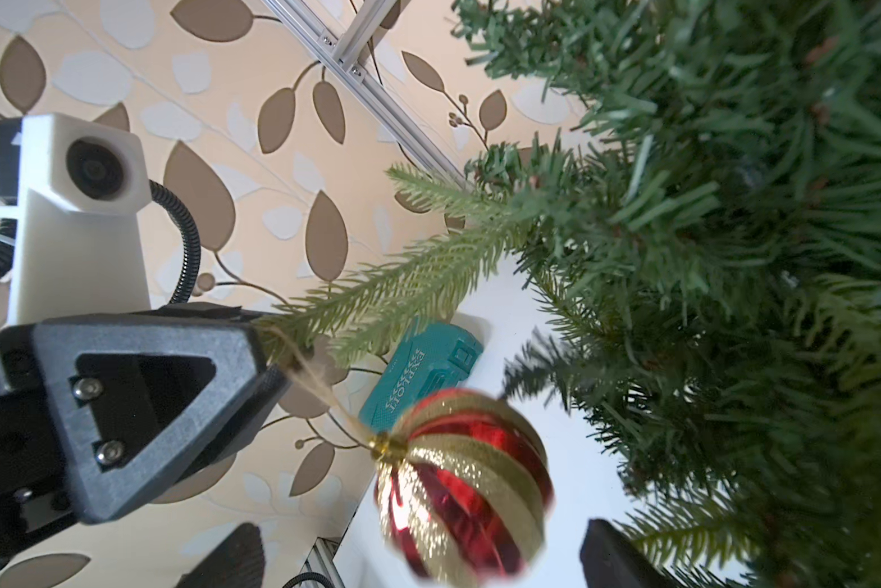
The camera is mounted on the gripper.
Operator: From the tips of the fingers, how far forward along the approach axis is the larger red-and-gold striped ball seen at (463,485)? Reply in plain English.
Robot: About 3.2 centimetres along the axis.
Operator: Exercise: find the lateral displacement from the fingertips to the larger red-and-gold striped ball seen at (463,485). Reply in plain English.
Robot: About 1.7 centimetres right.
